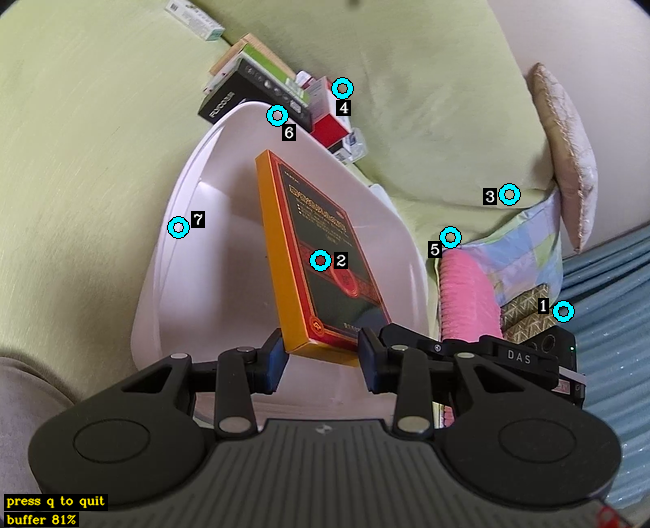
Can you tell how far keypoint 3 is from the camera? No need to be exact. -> 65 cm.
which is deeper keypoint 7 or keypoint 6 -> Keypoint 6.
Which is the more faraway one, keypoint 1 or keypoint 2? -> Keypoint 1.
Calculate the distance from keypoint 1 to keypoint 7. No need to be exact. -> 171 cm.
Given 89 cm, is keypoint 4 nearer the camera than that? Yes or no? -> Yes.
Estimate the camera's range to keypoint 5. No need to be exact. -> 80 cm.
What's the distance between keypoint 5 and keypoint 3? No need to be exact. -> 21 cm.
